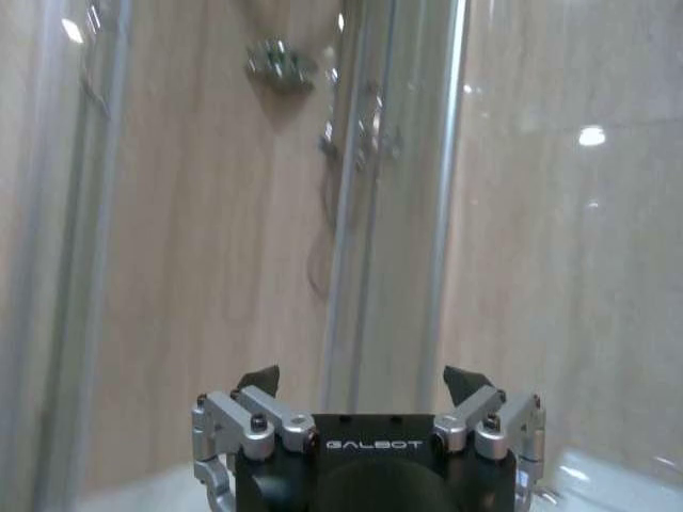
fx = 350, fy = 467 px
Could you estimate how far the spot at (178,251) is from the camera?
Answer:
130.1 cm
Tell me how far into the scene the spot at (599,243) sits, measured from the camera.
Answer:
84.0 cm
Of the spot at (22,339) and the spot at (232,309), which one is farther from the camera?
Answer:
the spot at (232,309)
What's the distance from my viewpoint to the spot at (378,376)?
Answer:
116.2 cm
